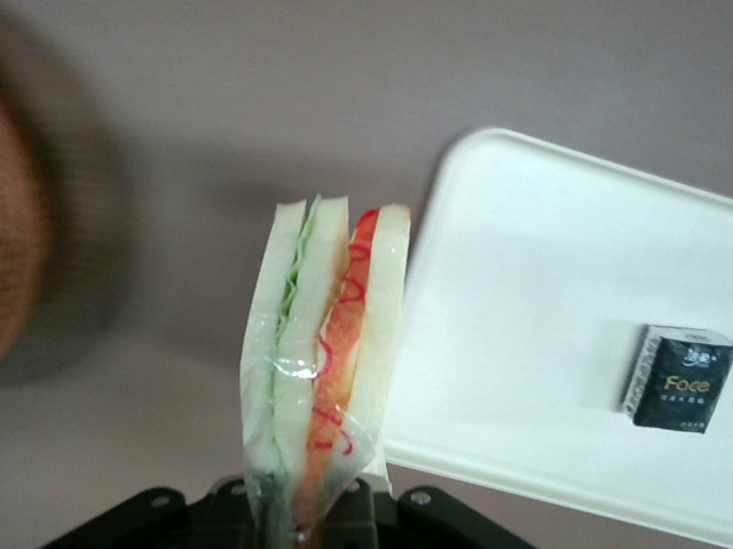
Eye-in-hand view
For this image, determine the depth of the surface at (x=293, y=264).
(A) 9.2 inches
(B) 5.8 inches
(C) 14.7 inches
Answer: (B) 5.8 inches
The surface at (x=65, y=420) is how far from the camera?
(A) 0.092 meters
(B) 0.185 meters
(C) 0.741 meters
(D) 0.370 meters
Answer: (D) 0.370 meters
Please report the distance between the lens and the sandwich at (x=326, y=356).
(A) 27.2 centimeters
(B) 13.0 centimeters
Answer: (B) 13.0 centimeters
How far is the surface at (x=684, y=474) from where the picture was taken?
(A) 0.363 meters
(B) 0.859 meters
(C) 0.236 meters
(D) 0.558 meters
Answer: (A) 0.363 meters
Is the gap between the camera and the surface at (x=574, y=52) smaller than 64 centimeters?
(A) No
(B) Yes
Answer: (B) Yes
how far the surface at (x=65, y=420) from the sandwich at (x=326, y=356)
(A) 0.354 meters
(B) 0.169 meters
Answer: (A) 0.354 meters
